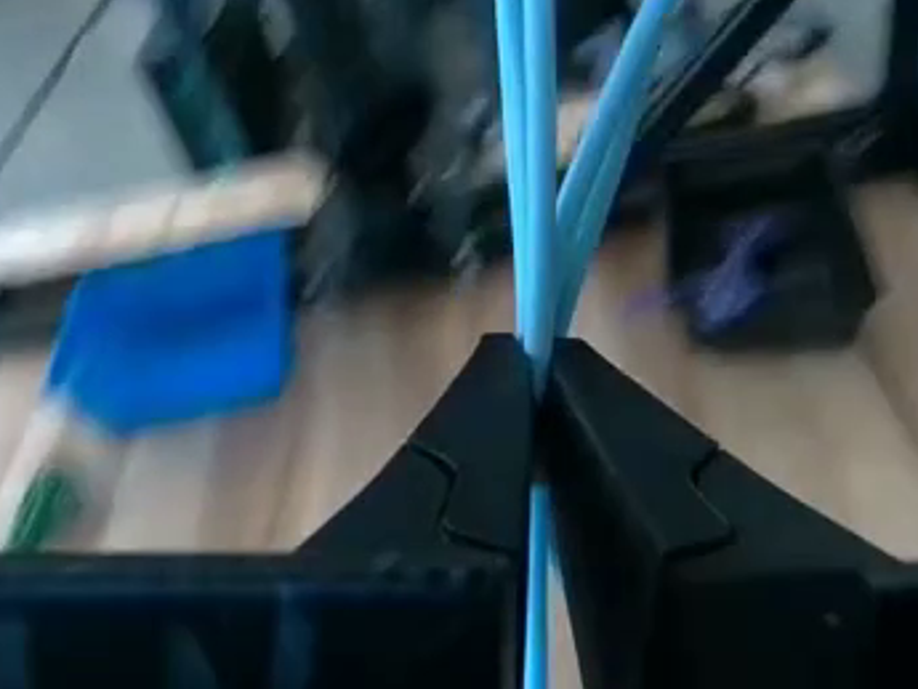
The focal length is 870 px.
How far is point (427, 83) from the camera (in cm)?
55.6
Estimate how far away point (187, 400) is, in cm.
54.7
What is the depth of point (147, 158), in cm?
278.8
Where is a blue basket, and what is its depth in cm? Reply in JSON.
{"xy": [150, 304], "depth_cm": 62.4}
